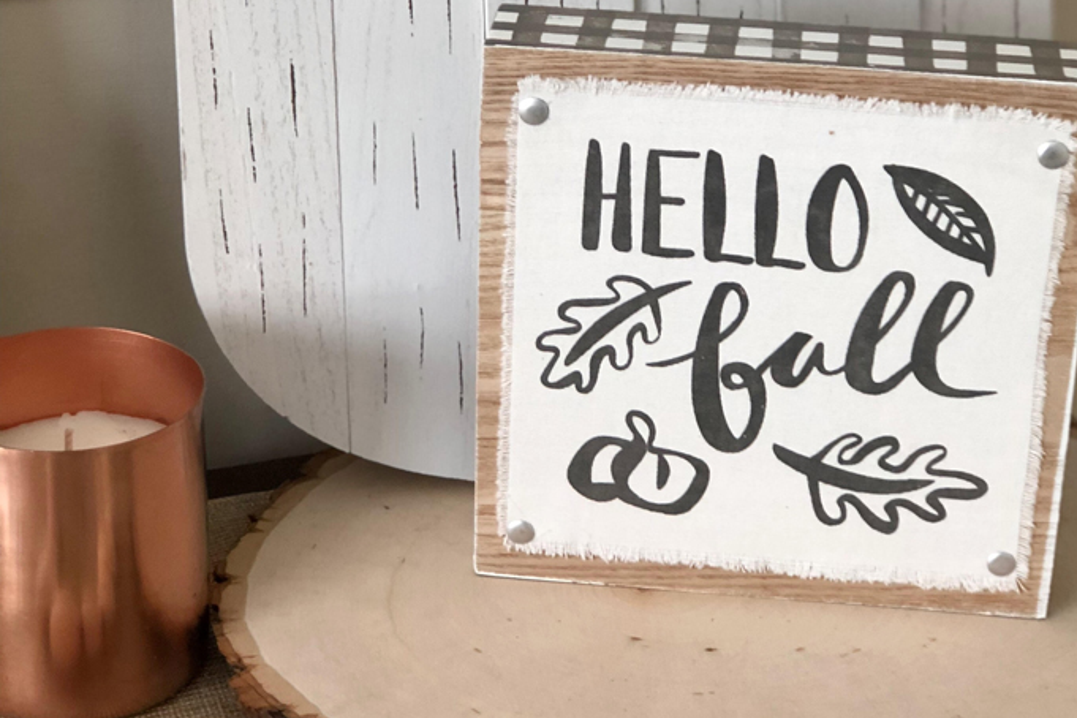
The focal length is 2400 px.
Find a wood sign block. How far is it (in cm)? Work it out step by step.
Position in the image: (780, 306)
Endpoints: (481, 258), (1074, 353)
Size in the image = sqrt((1074 - 481)^2 + (353 - 258)^2) = 601 px
Physical size: about 14.5 cm
Depth = focal length * physical size / size in the image = 2400 * 14.5 / 601 = 57.9 cm
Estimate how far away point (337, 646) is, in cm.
56.9
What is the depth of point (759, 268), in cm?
57.8
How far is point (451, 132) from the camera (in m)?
0.632
